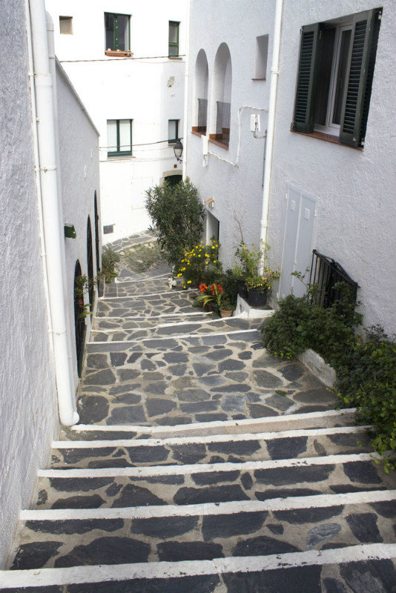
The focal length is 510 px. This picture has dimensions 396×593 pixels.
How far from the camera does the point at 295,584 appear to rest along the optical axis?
293 centimetres

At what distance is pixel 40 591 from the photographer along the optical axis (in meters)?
2.74

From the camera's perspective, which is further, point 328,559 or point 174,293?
point 174,293

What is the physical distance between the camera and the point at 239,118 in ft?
35.0

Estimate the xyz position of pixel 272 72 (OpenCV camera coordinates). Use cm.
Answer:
(121, -363, 824)

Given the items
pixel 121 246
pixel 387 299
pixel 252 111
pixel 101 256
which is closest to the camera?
pixel 387 299

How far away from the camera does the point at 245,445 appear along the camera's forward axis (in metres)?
4.86

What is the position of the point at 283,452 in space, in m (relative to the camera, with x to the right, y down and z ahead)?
(0.80, 1.46, 4.77)

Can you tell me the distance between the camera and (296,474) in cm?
421

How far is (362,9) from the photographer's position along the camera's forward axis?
5766mm

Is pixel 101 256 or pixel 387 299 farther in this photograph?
pixel 101 256

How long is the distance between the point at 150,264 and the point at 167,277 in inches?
64.2

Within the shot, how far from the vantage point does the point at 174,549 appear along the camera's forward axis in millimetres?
3316

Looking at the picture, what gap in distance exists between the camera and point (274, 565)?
2.99 meters

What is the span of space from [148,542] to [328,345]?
3669 millimetres

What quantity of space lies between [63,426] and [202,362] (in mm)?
2515

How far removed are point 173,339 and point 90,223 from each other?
381cm

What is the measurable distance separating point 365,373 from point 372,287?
114 cm

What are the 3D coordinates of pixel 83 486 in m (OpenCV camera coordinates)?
(-0.92, 1.52, 4.07)

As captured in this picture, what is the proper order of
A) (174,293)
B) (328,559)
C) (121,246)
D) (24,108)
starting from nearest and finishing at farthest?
(328,559), (24,108), (174,293), (121,246)

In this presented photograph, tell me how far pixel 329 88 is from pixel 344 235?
7.29ft

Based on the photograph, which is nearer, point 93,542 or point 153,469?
point 93,542

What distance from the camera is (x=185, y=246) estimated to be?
47.3 ft
